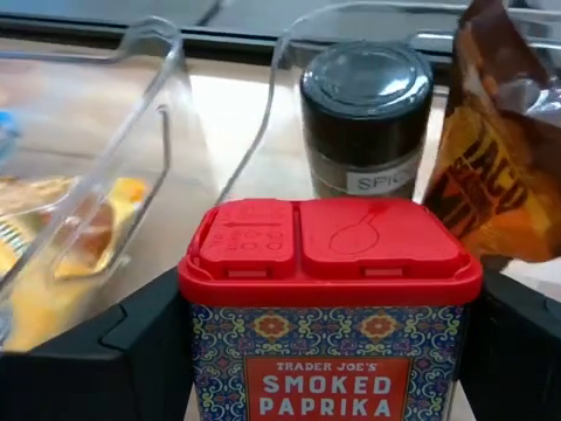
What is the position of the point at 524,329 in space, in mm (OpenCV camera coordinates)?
(46, 23, 70)

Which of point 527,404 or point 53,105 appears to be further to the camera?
point 53,105

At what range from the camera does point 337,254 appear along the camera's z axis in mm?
79

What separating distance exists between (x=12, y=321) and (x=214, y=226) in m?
0.134

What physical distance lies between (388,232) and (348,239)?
0.033 feet

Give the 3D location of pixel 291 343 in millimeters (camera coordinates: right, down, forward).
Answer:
(2, 28, 81)

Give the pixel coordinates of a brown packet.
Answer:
[510, 176]

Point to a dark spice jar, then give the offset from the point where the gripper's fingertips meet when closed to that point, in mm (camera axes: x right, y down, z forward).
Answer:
(367, 117), offset (13, -46, 8)

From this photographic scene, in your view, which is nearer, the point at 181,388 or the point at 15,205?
the point at 181,388

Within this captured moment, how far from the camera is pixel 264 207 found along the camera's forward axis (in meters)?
0.103

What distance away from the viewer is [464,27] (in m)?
0.126

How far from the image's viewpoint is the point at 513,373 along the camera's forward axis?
7.4cm

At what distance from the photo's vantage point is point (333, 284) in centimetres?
7.5

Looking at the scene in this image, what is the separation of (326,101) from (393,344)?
0.078m

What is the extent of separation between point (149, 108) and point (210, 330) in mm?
277

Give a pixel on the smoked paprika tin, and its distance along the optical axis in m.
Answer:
(327,306), 0.077 m

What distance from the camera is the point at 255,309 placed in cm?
7.7

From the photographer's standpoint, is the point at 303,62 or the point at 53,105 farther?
the point at 53,105

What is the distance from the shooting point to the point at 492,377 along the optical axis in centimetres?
8.1

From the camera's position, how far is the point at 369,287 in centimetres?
7.5
